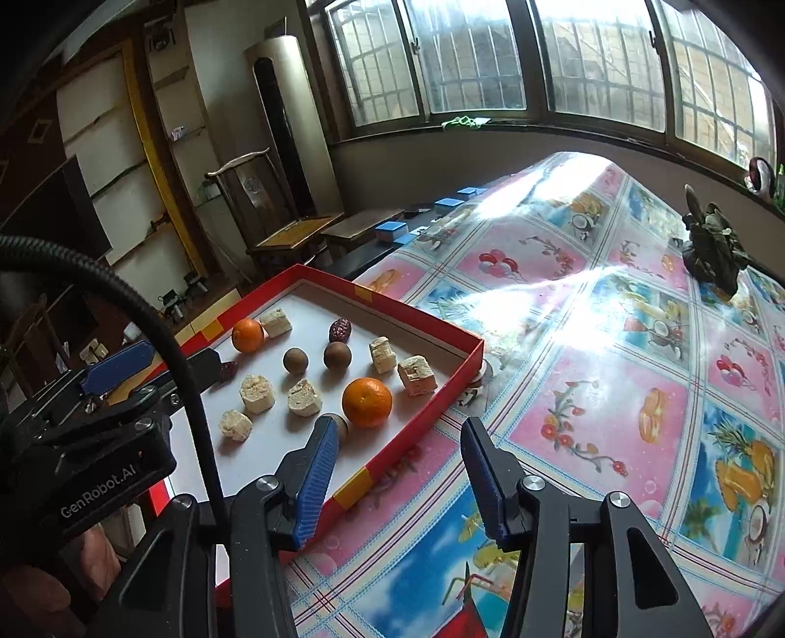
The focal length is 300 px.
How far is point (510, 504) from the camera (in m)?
0.069
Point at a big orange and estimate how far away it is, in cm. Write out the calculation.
Location: (367, 401)
Opposite edges: (348, 385), (385, 420)
Size in the image = sqrt((385 - 348)**2 + (420 - 385)**2) = 51 px
Actual size ~ 3.3 cm
Distance from the camera = focal length * actual size / size in the image = 300 * 3.3 / 51 = 19.4 cm
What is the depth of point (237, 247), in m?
1.675
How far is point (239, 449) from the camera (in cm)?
20.4
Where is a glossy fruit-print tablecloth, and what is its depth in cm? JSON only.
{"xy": [614, 393], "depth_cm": 18.8}
